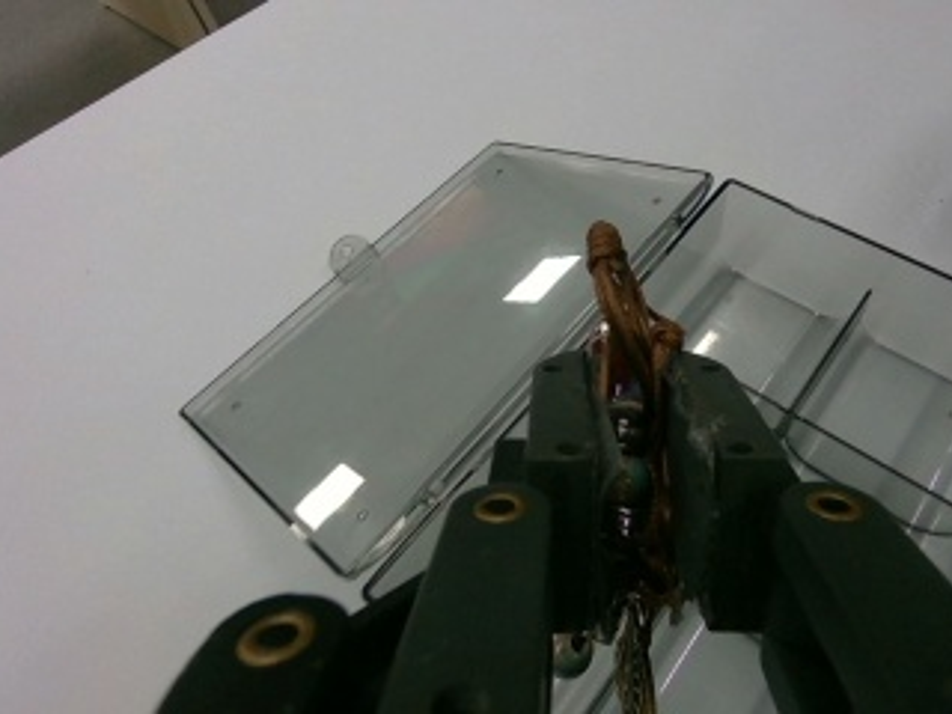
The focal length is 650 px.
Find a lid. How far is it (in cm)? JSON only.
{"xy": [450, 337], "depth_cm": 26.1}
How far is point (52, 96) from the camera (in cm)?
155.8
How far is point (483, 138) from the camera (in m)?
0.33
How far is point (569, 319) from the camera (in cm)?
26.1
